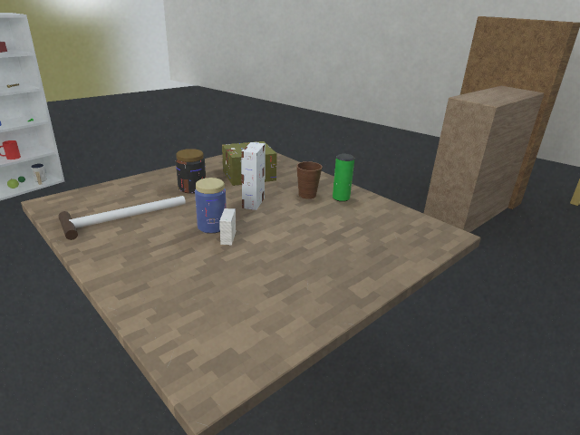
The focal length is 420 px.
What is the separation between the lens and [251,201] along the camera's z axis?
3.801 ft

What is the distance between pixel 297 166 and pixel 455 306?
44.44 inches

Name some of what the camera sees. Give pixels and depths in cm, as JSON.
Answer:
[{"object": "cup", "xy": [308, 178], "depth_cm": 120.9}, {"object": "jar", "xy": [189, 169], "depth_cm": 120.5}, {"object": "box", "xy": [227, 227], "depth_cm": 97.7}]

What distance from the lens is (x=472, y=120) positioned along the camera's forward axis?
7.160 ft

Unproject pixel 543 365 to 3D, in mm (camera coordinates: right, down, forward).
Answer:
(970, 567, 1597)

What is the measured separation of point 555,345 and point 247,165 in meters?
1.48

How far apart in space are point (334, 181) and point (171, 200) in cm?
46.7

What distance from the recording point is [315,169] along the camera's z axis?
4.125 feet

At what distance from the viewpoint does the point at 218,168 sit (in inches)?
56.62

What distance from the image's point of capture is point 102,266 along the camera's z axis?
902 mm

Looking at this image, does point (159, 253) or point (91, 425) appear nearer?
point (159, 253)

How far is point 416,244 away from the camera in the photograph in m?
1.04

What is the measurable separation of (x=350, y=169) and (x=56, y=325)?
52.86 inches

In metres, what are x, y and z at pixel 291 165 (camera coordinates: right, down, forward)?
(0.005, -0.186, 1.490)

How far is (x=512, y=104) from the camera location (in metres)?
2.20

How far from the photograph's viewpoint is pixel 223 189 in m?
1.02

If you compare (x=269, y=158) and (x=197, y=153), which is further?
(x=269, y=158)

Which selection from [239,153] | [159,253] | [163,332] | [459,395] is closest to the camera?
[163,332]
